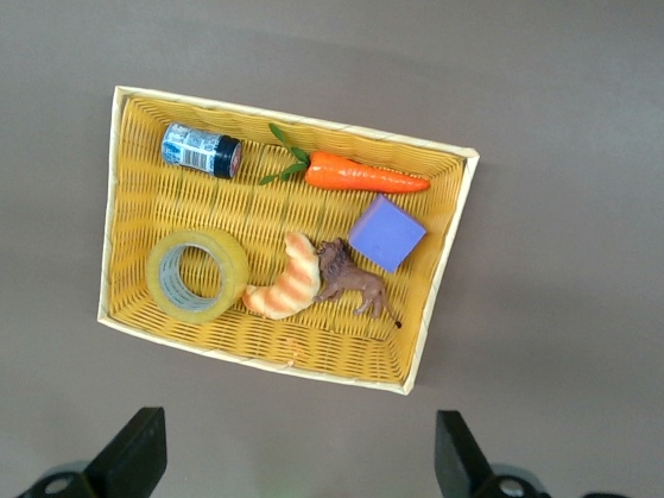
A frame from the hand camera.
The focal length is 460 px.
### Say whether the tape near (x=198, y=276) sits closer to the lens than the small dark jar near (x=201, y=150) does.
Nope.

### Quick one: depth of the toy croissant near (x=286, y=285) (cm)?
Around 56.3cm.

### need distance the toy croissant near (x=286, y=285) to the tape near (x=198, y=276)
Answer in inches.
Around 4.8in.

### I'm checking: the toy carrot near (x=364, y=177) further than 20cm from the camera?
Yep.

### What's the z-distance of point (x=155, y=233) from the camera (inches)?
Around 23.1in.

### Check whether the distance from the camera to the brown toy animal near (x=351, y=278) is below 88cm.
Yep.

